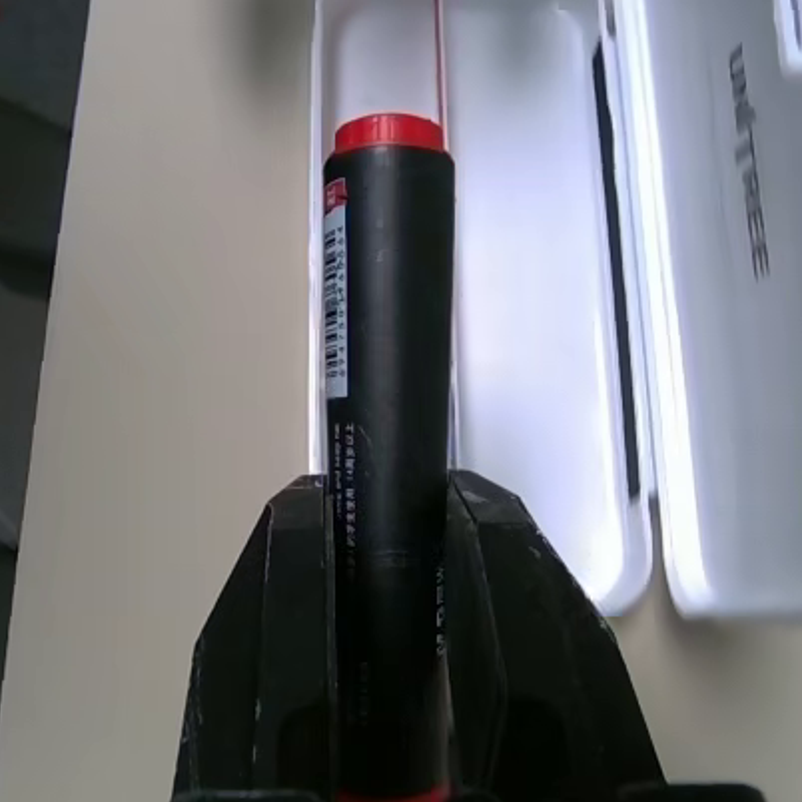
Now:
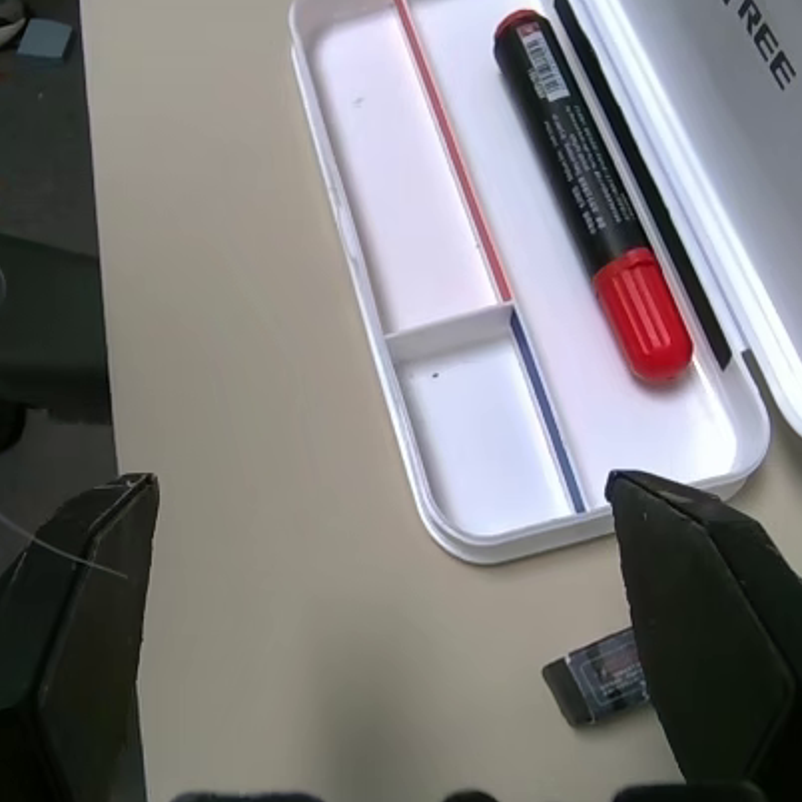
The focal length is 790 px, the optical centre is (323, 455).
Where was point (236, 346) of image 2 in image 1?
[181, 340]
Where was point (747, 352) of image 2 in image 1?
[653, 496]
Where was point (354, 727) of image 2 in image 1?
hidden
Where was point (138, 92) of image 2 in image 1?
[144, 25]
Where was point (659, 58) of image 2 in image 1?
[669, 168]
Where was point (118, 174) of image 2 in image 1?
[104, 115]
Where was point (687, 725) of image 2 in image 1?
on the gripper
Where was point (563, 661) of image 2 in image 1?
hidden
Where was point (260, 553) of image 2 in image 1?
[155, 557]
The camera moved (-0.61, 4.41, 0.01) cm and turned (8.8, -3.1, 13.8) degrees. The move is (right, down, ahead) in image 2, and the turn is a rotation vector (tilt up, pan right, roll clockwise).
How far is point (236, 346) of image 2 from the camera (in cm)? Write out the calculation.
In image 1: (181, 340)
Lens distortion: small
With the camera's turn undone = (181, 340) rotated by (-8.8, 3.1, -13.8) degrees = (217, 493)
Parallax in y = 493 − 346 = 147 px
Pixels from centre = 493 − 455 = 38 px
Depth = (focal length × move down − pixels from centre × move ahead) ÷ parallax = (790 × 4.41 − 38 × 0.01) ÷ 147 = (3483.9 − 0.38) ÷ 147 = 3483.52 ÷ 147 = 23.7 cm
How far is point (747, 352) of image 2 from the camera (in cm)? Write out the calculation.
In image 1: (653, 496)
Lens distortion: small
With the camera's turn undone = (653, 496) rotated by (-8.8, 3.1, -13.8) degrees = (724, 532)
Parallax in y = 532 − 352 = 180 px
Pixels from centre = 532 − 455 = 77 px
Depth = (focal length × move down − pixels from centre × move ahead) ÷ parallax = (790 × 4.41 − 77 × 0.01) ÷ 180 = (3483.9 − 0.77) ÷ 180 = 3483.13 ÷ 180 = 19.4 cm
